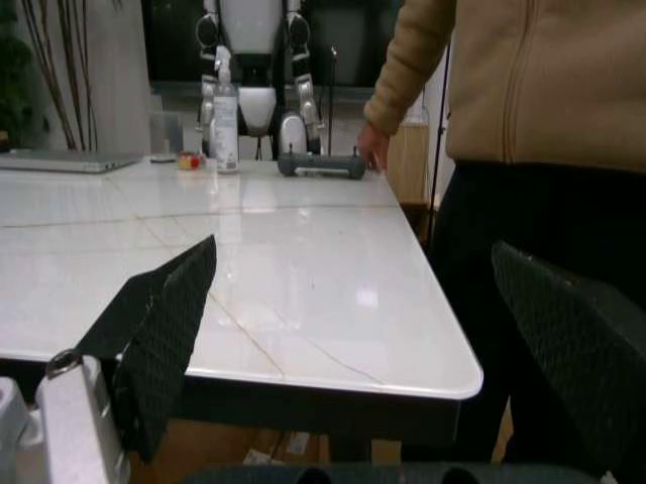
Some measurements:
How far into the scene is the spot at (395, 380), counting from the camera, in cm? The depth is 21.6cm.
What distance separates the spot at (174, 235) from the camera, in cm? It's roughly 42.3cm from the lens.
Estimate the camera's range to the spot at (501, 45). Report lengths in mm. 458mm.
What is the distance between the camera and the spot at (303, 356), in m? The spot at (303, 356) sits about 0.235m away.
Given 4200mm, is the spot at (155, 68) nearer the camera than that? Yep
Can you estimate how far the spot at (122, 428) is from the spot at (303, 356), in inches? It comes to 6.7in.
